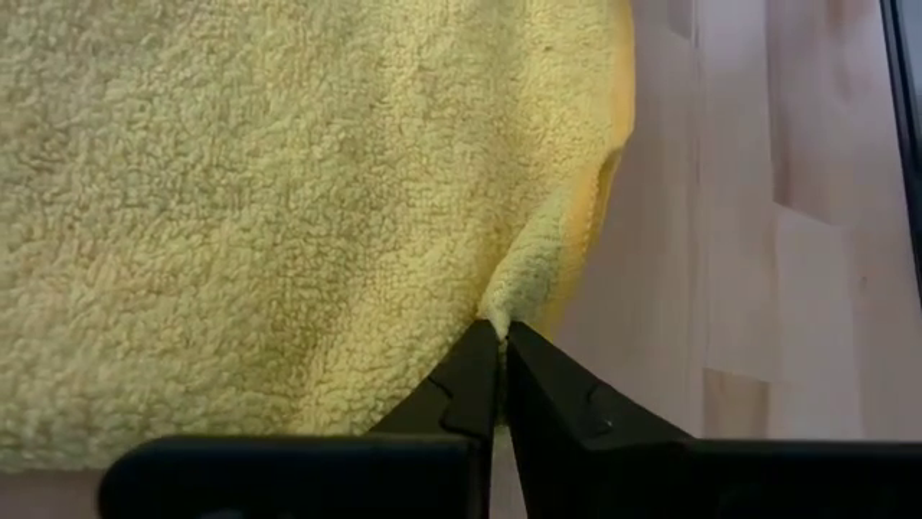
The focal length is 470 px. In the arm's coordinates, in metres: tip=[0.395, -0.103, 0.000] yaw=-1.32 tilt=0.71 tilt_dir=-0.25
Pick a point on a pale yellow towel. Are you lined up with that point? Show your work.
Pale yellow towel: at (261, 203)
Going straight down, the gripper lands at: (493, 348)
Gap right in the picture ≈ -0.057 m
Gap up in the picture ≈ 0.029 m
Picture right, in the arm's axes = (cos(yaw), sin(yaw)) = (cos(-1.32), sin(-1.32)) = (0.248, -0.969)
Picture up, in the arm's axes = (-sin(yaw), cos(yaw)) = (0.969, 0.248)
Move = gap right * picture right + gap up * picture up = -0.057 * (0.248, -0.969) + 0.029 * (0.969, 0.248) = (0.014, 0.062) m
New position = tip + move = (0.395, -0.103) + (0.014, 0.062) = (0.409, -0.041) m
Length of the move = sqrt(0.014^2 + 0.062^2) = 0.064 m
Lined up (within 0.02 m)? 0.064 >= 0.02, so no
